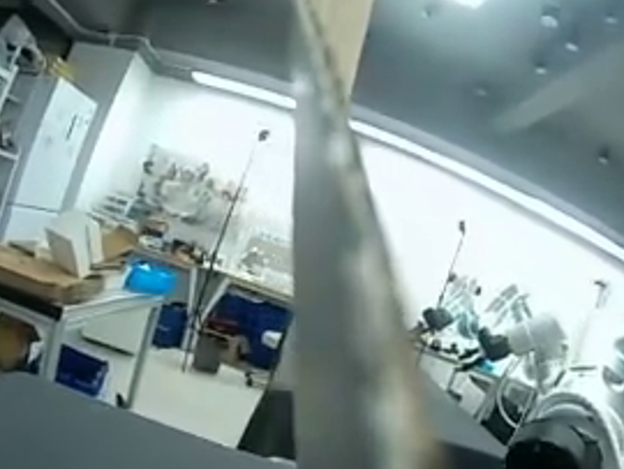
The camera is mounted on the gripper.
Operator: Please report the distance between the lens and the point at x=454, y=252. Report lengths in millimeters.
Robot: 4942
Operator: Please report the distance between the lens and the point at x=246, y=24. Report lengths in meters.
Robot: 4.552
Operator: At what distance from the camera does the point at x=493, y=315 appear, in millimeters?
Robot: 2115
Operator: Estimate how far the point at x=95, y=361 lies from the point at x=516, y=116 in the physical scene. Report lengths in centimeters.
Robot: 387.5
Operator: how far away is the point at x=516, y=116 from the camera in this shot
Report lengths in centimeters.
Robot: 408.9
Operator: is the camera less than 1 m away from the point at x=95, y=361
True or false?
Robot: false
